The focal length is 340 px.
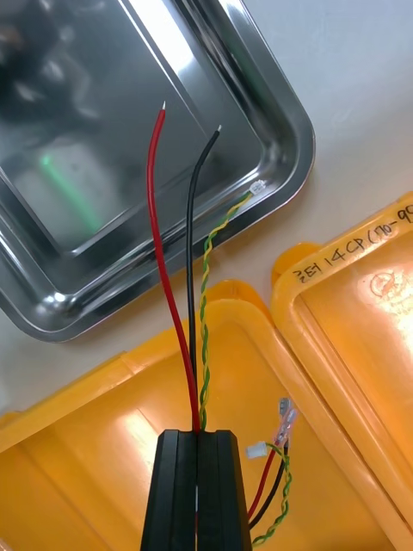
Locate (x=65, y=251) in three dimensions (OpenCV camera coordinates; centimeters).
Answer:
(-10.8, -1.9, 27.4)

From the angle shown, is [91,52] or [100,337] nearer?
[91,52]

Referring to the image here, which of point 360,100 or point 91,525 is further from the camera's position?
point 91,525

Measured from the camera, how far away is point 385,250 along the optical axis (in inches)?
9.61

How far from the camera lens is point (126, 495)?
13.21 inches

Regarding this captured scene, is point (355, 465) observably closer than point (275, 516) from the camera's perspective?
Yes

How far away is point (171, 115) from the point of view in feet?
0.775

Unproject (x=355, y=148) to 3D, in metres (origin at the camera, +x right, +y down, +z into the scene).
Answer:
(0.107, -0.086, 0.229)

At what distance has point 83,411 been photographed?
31.5 cm

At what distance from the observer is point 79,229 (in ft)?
0.876

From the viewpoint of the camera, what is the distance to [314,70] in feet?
0.721

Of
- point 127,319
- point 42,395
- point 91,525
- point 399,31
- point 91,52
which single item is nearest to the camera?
point 399,31

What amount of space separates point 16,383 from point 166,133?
26.2cm

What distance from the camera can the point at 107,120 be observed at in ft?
0.795

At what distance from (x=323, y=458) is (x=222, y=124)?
0.290 m

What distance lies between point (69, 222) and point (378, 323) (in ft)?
0.828

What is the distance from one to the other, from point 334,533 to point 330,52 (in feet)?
1.330

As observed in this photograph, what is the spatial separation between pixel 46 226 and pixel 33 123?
3.02 inches

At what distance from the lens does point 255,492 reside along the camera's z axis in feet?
1.038

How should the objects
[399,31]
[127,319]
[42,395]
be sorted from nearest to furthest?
[399,31] < [127,319] < [42,395]

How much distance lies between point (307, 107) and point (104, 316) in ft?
0.674

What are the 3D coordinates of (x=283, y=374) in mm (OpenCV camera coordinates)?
(52, 61, 209)

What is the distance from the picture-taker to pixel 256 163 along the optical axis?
0.239 metres
